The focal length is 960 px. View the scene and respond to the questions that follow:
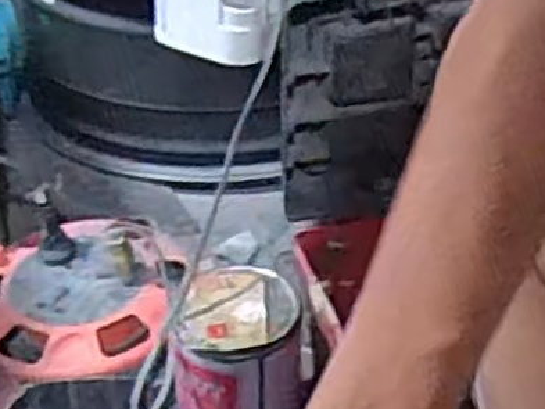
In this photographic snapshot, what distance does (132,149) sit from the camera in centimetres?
110.1

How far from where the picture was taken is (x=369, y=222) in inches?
31.64

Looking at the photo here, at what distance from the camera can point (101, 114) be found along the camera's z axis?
1.109 meters

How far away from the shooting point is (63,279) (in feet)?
2.746

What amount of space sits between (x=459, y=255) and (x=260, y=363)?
39.9 centimetres

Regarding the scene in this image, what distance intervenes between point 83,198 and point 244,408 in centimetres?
41.2

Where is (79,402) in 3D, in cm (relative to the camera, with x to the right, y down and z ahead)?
(-15.7, 16.1, 79.7)

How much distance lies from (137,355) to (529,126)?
0.516 meters

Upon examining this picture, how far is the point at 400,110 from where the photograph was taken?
76.8 centimetres

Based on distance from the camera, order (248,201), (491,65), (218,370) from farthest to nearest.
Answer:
(248,201), (218,370), (491,65)

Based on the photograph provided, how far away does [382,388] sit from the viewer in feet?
1.177

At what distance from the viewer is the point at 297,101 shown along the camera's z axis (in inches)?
29.57

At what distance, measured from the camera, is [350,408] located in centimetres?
36.4

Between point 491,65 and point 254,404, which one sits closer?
point 491,65

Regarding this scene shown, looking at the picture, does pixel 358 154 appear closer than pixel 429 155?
No

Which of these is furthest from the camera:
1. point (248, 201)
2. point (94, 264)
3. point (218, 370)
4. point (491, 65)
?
point (248, 201)

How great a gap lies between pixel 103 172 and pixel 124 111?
75 mm

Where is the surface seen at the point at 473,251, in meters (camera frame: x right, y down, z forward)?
(0.074, 0.017, 0.349)

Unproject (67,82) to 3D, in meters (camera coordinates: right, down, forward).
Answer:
(-0.237, -0.141, 1.109)

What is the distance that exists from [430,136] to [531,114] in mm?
46

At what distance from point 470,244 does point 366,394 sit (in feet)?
0.224

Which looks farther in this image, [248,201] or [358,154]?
[248,201]

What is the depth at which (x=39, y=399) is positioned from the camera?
78.1 centimetres
